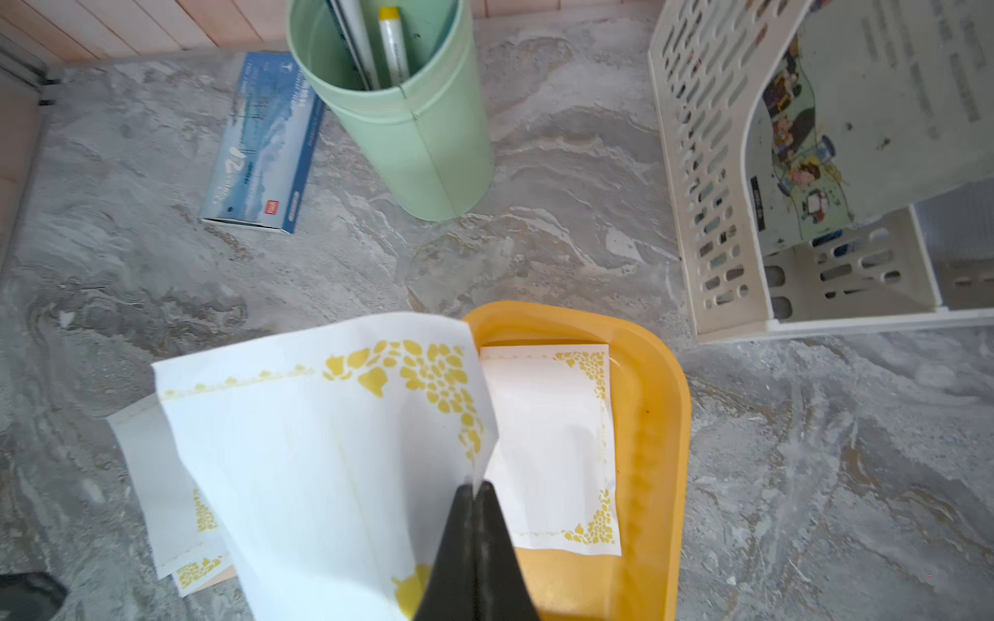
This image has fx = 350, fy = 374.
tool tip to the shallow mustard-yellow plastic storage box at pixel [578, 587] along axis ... 8.1 cm
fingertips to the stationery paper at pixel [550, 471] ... 19.8 cm
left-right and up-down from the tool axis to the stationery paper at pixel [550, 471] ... 5.6 cm to the right / 14.1 cm down
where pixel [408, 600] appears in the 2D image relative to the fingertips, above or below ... below
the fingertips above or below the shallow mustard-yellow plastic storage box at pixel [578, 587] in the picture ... above
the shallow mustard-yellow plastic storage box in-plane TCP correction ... 7.4 cm to the right / 20.1 cm down
